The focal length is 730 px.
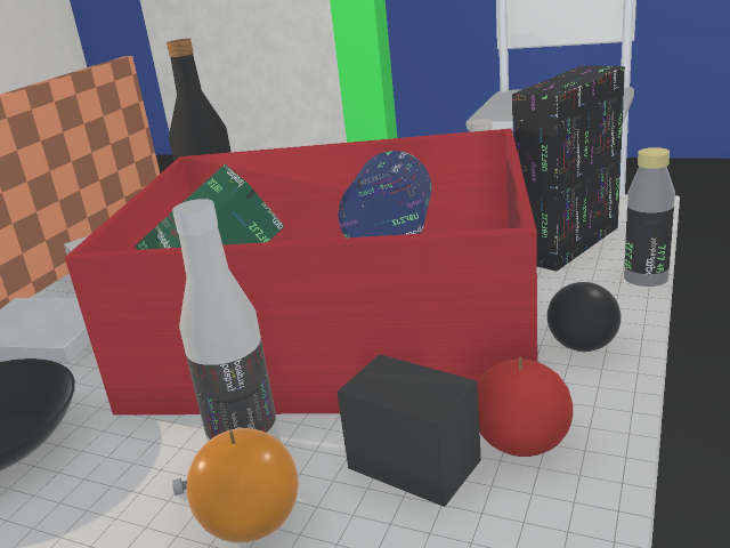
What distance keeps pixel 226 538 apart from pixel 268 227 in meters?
0.296

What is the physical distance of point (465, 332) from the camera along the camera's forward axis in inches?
24.09

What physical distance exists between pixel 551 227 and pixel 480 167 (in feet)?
0.354

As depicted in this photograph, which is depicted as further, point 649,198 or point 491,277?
point 649,198

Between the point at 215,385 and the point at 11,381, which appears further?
the point at 11,381

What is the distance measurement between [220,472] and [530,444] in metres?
0.232

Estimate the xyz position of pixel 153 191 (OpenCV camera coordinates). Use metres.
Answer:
(-0.235, -0.092, 0.796)

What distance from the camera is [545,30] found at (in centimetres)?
237.4

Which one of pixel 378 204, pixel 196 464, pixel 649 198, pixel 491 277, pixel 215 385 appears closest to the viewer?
pixel 196 464

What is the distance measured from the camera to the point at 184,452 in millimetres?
634

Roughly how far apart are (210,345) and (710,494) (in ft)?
3.889

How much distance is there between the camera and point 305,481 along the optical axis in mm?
586

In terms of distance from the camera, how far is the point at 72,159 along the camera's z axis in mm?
1185

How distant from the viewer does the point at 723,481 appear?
55.54 inches

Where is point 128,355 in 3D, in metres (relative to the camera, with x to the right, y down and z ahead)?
(-0.220, 0.076, 0.664)

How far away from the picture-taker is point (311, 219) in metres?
0.902

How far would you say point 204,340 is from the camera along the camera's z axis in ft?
1.748
